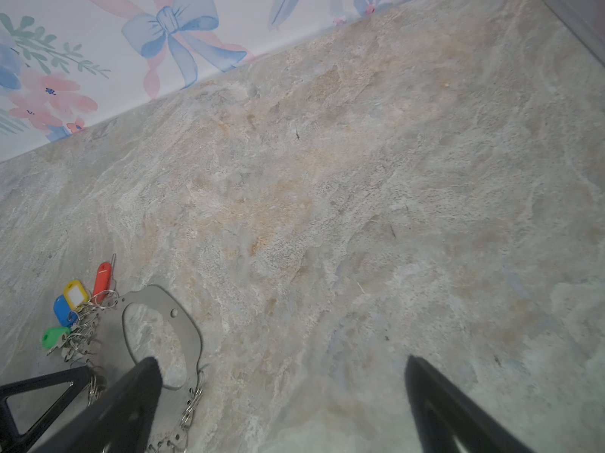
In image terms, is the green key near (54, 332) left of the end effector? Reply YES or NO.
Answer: YES.
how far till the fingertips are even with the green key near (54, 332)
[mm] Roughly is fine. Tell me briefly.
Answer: 167 mm ahead.
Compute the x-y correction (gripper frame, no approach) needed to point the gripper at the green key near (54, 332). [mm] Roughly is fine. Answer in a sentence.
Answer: Go 280 mm left and 165 mm down.
